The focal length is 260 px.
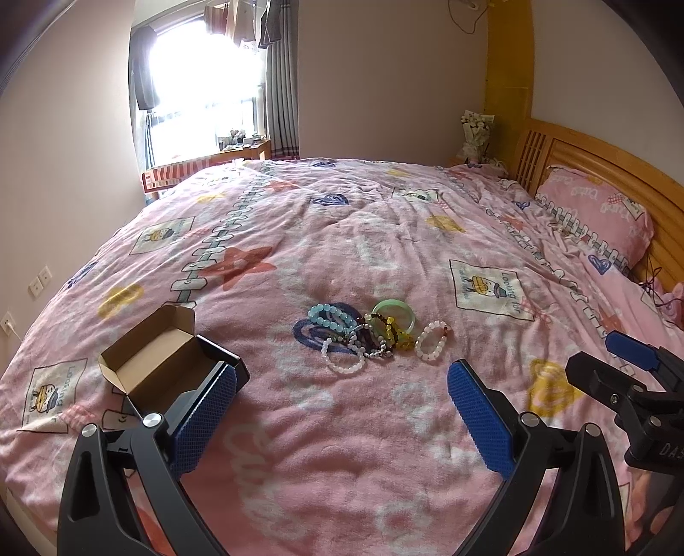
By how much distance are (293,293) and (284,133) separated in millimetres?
2307

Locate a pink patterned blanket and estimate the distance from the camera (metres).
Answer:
[384,239], 0.626 metres

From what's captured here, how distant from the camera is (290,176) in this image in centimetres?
105.4

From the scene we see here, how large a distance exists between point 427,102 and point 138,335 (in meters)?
2.179

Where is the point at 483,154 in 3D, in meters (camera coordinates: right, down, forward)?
(1.064, -1.039, 1.543)

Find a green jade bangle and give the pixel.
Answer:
(396, 314)

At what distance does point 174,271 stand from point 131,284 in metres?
0.116

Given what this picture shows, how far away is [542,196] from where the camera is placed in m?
0.969

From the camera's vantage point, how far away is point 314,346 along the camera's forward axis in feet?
1.266

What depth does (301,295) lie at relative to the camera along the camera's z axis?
1.508 ft

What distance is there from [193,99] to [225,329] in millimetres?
2929

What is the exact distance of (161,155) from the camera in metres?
2.158

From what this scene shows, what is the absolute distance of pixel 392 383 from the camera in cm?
33.9

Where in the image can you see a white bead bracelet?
(431, 340)

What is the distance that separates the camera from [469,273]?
1.760ft

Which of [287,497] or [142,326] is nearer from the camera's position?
[287,497]

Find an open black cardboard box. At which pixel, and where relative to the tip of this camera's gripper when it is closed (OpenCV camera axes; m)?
[170,361], offset (-0.233, 0.058, 0.169)

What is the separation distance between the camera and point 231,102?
1.987 meters

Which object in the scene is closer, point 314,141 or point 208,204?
point 208,204

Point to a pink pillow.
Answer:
(598, 209)

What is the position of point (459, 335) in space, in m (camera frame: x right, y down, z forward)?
(0.195, 0.068, 0.397)

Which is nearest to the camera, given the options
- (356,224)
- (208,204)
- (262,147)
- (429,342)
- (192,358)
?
(192,358)
